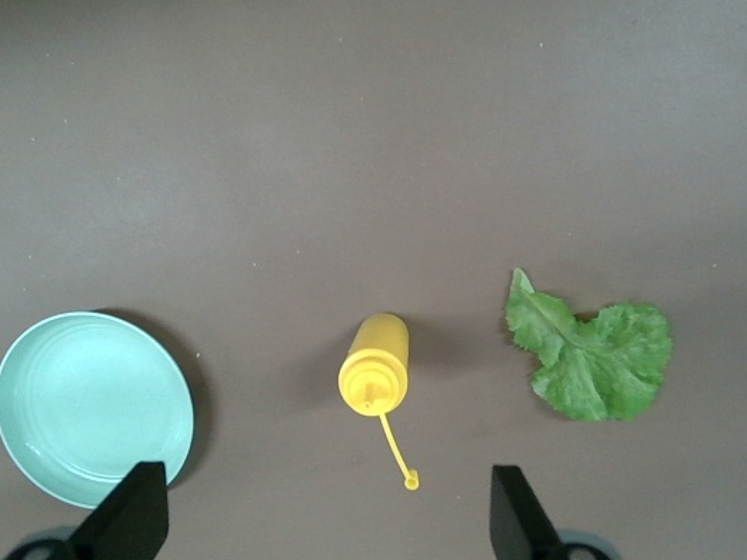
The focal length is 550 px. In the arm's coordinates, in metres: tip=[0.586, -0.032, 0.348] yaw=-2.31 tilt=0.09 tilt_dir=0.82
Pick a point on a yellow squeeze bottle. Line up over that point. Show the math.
Yellow squeeze bottle: at (374, 367)
Going straight down, the gripper lands at: (390, 297)
Error right in the image ~ -0.004 m
Error up in the image ~ -0.025 m
Image right, in the arm's axes = (cos(yaw), sin(yaw)) = (cos(-2.31), sin(-2.31)) = (-0.674, -0.739)
Image up, in the arm's axes = (-sin(yaw), cos(yaw)) = (0.739, -0.674)
Move = error right * image right + error up * image up = -0.004 * (-0.674, -0.739) + (-0.025) * (0.739, -0.674) = (-0.016, 0.020) m
Goal = tip + move = (0.586, -0.032) + (-0.016, 0.020) = (0.570, -0.012) m
Distance to move = sqrt((-0.016)**2 + 0.020**2) = 0.026 m
Lined up to begin with (within 0.02 m)? 0.026 >= 0.02, so no
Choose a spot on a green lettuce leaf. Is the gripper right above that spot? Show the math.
Green lettuce leaf: at (603, 363)
Going straight down, the gripper lands at: (390, 297)
Error right in the image ~ 0.190 m
Error up in the image ~ -0.058 m
Image right, in the arm's axes = (cos(yaw), sin(yaw)) = (cos(-2.31), sin(-2.31)) = (-0.674, -0.739)
Image up, in the arm's axes = (-sin(yaw), cos(yaw)) = (0.739, -0.674)
Move = error right * image right + error up * image up = 0.190 * (-0.674, -0.739) + (-0.058) * (0.739, -0.674) = (-0.171, -0.101) m
Goal = tip + move = (0.586, -0.032) + (-0.171, -0.101) = (0.415, -0.133) m
Distance to move = sqrt((-0.171)**2 + (-0.101)**2) = 0.199 m
Lined up (within 0.02 m)? 0.199 >= 0.02, so no
